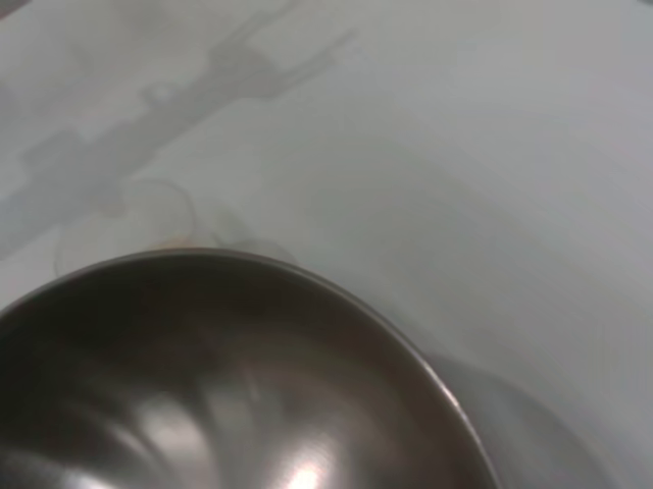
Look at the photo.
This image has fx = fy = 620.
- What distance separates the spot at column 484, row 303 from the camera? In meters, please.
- It's about 0.289 meters away.
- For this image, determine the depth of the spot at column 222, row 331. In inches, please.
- It's 10.7 inches away.
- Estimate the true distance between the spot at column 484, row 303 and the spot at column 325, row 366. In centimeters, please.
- 8.2 centimeters or so.
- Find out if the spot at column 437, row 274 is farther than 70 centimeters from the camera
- No
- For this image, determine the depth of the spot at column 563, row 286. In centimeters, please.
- It's 28.6 centimeters away.
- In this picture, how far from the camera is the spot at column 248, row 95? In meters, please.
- 0.375 meters from the camera.
